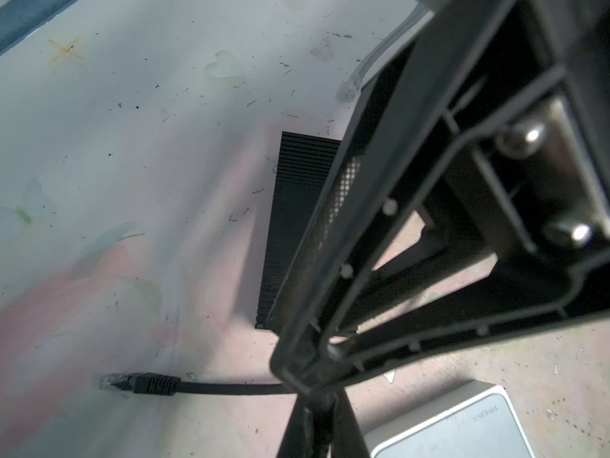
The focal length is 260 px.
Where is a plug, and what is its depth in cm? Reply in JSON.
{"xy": [137, 384], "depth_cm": 16.4}
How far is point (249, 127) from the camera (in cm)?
23.2
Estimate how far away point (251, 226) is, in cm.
20.7
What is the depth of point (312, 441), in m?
0.073
